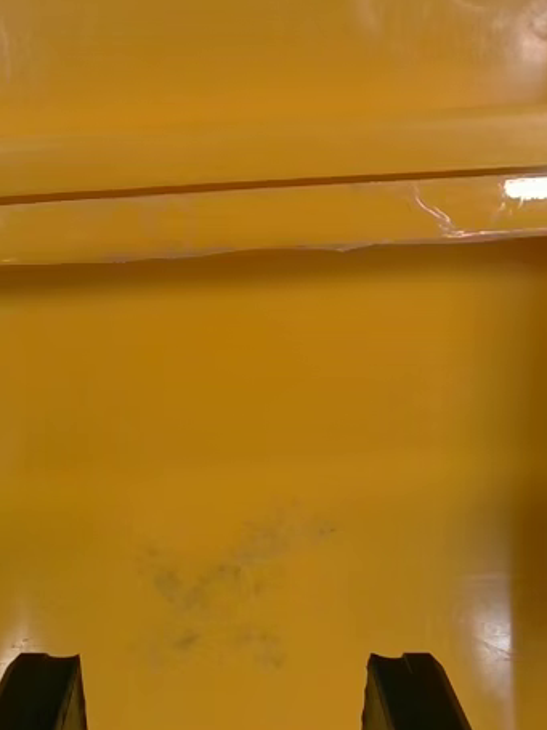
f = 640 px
<question>Give me the direct distance from the bare yellow bin floor located at [241, 462] to point [198, 369]. Reply in plain English.</question>
<answer>The distance of the bare yellow bin floor located at [241, 462] from point [198, 369] is about 41 millimeters.</answer>
<question>does point [366, 108] sit further than 130 millimeters away from the lens
Reply YES or NO.</question>
<answer>YES</answer>
<question>depth from camera for the bare yellow bin floor located at [241, 462]
Reply in plain English.</question>
<answer>In camera coordinates, the bare yellow bin floor located at [241, 462] has a depth of 246 millimeters.</answer>
<question>Tell me if point [403, 539] is beyond 400 millimeters from the camera. Reply YES or NO.</question>
<answer>NO</answer>
<question>Which is closer to the camera if you compare point [202, 575] and point [446, 132]? Reply in plain English.</question>
<answer>Between point [202, 575] and point [446, 132], the one that comes first in depth is point [446, 132].</answer>
